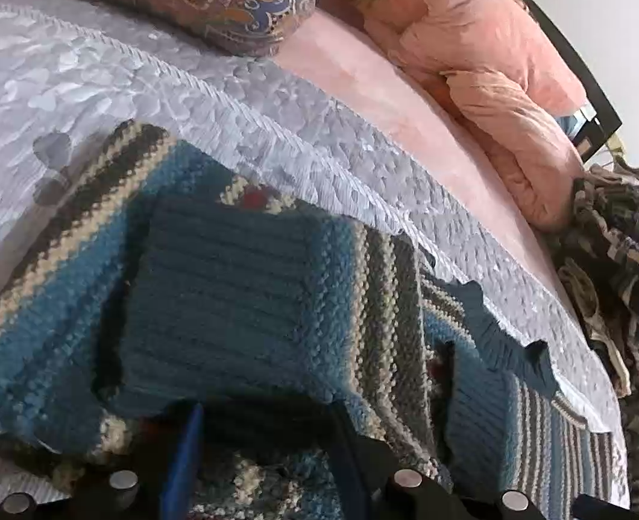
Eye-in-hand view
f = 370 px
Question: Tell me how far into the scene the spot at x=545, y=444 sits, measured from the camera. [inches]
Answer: 9.7

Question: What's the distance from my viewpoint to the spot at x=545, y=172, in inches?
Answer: 23.9

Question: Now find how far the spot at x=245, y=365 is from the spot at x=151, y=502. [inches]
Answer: 2.3

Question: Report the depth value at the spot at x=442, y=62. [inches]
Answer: 27.9

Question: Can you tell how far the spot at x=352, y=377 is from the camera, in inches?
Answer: 5.1

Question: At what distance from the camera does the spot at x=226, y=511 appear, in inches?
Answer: 3.8

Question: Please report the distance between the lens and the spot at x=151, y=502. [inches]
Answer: 2.3

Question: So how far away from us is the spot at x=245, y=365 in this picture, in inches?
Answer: 4.4

